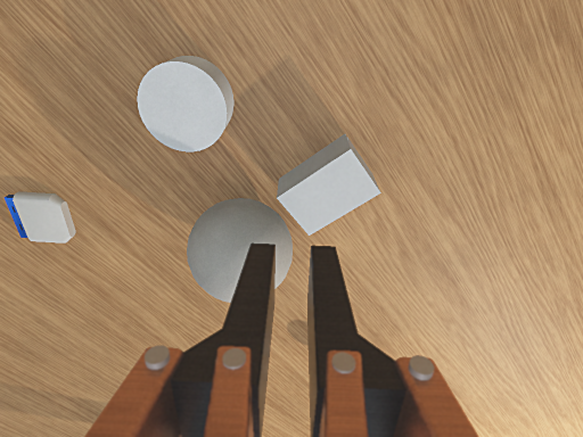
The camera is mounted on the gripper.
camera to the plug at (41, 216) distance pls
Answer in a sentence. It's roughly 0.242 m from the lens.
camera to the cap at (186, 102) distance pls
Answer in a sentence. It's roughly 0.186 m from the lens.
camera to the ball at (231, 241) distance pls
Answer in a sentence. It's roughly 0.192 m from the lens.
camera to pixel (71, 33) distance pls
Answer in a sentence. It's roughly 0.192 m from the lens.
